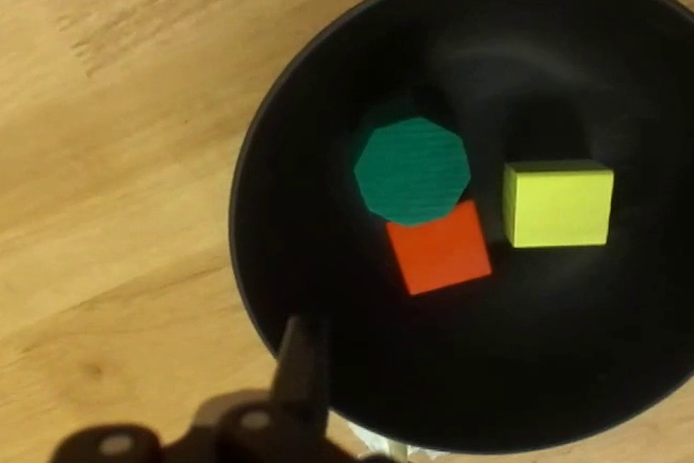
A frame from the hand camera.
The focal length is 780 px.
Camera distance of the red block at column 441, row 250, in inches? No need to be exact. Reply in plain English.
Along the camera's viewing axis, the red block at column 441, row 250 is 11 in out.
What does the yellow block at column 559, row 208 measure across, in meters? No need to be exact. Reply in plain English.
The yellow block at column 559, row 208 has a width of 0.04 m.
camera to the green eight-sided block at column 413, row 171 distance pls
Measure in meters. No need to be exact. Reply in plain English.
From the lens, the green eight-sided block at column 413, row 171 is about 0.26 m away.
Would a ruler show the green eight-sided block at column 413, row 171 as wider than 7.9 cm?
nope
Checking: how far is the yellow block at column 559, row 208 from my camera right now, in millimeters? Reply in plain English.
The yellow block at column 559, row 208 has a depth from the camera of 280 mm.
